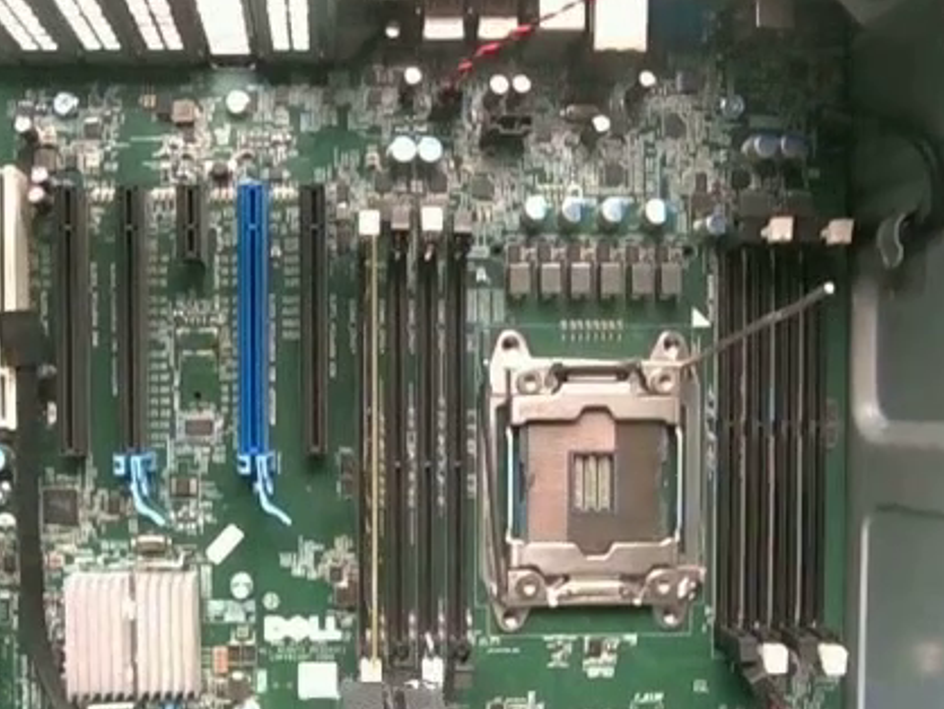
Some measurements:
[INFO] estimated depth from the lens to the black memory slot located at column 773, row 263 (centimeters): 30.7
